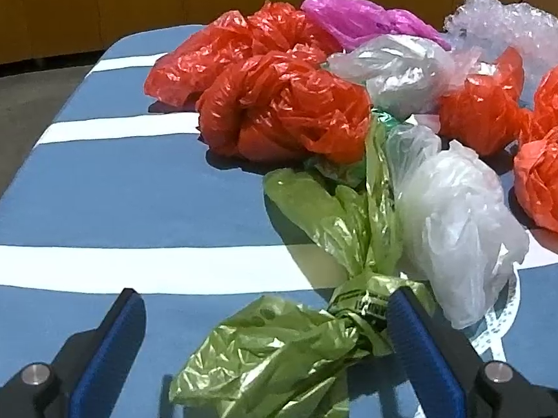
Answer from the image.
- To hold on to the part of the white bag at pixel column 465, row 243 with a single half-width crop, which side should I cut away, right or left?
- left
- To look directly at the white bag at pixel column 465, row 243, should a person sharing the camera's viewpoint turn right or left?
- right
